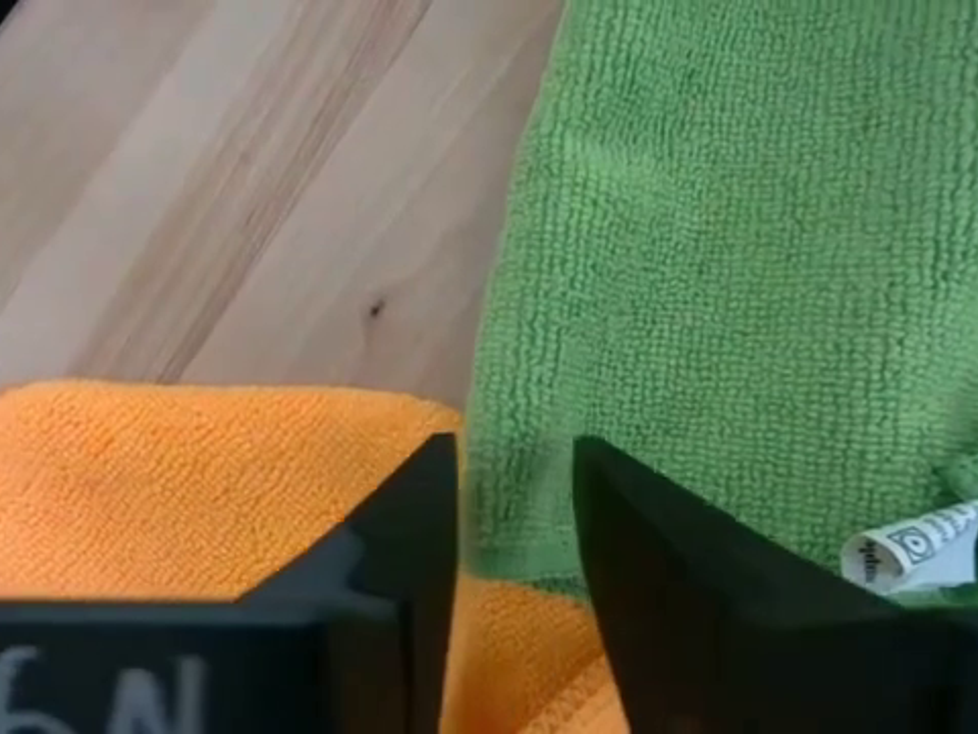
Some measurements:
Taking the orange cloth at pixel (96, 490) as the reference point, is the small white label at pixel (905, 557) to the right or to the left in the picture?
Right

up or down in the image to move the gripper toward the green towel at pixel (793, 304)?
Up

which direction does the green towel at pixel (793, 304) have to move sideways to be centered in the pic?
Left

